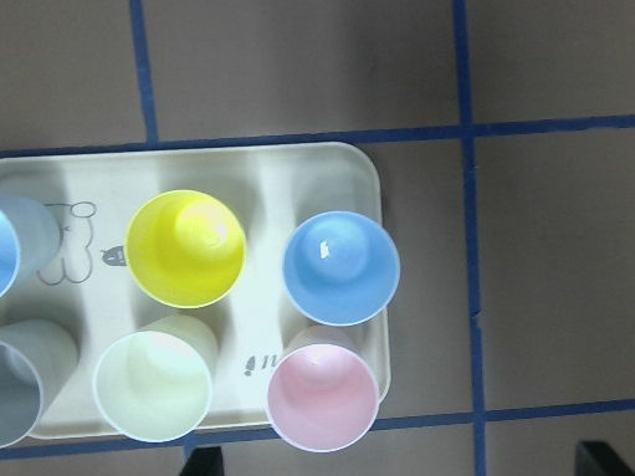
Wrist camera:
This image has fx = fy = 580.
Query: At what distance from the camera does the spot at pixel [209, 132] appear, in cm? No need to be exact.
Result: 44 cm.
Query: In the actual world, the spot at pixel [209, 132] is how far from the spot at pixel [134, 408], in cm? No need to be exact.
Result: 21 cm.
Query: What distance is the spot at pixel [456, 297] from the camera at, in cm? No need to be exact.
Result: 46 cm.
Query: Tell me if the spot at pixel [184, 32] is nearer to the camera than 80 cm. Return a boolean.
Result: True
Query: Is the spot at pixel [47, 310] in front of the spot at pixel [134, 408], as seen from the camera? Return a boolean.
Result: False
Query: camera to the spot at pixel [450, 329] distance pls
Measure in cm. No need to be exact.
Result: 47 cm.
